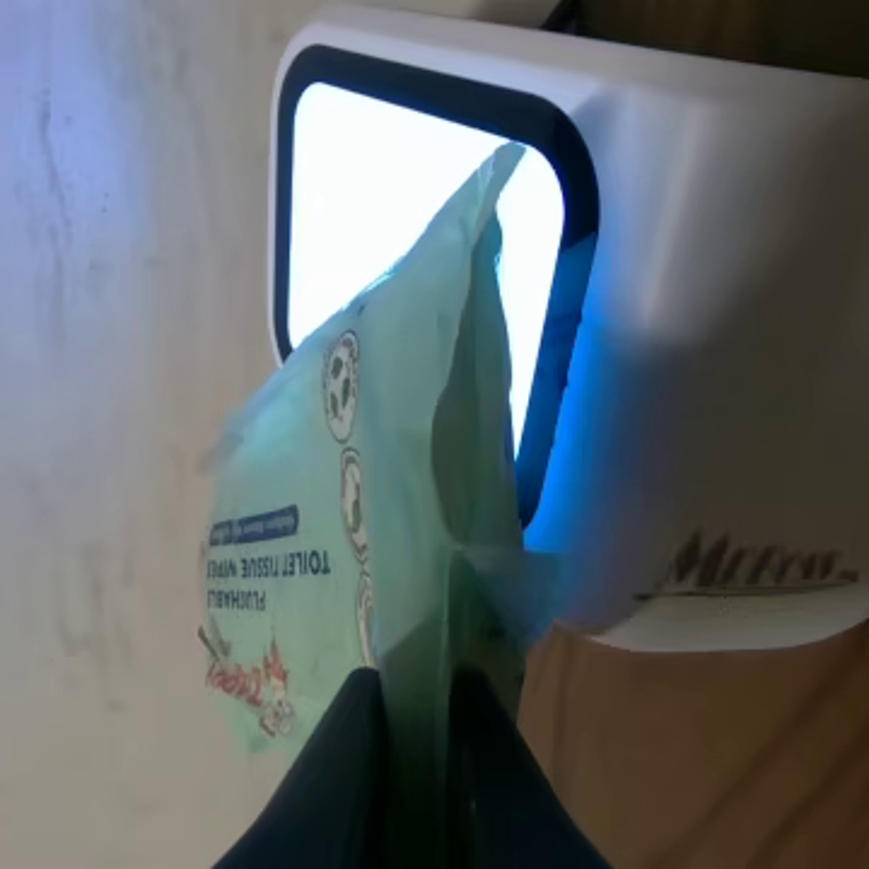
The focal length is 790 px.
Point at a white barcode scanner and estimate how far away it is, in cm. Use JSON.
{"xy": [797, 242], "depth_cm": 9.0}
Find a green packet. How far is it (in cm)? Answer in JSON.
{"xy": [363, 455], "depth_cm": 9.6}
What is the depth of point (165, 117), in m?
0.196
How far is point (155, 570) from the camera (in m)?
0.269
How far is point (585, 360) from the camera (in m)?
0.107
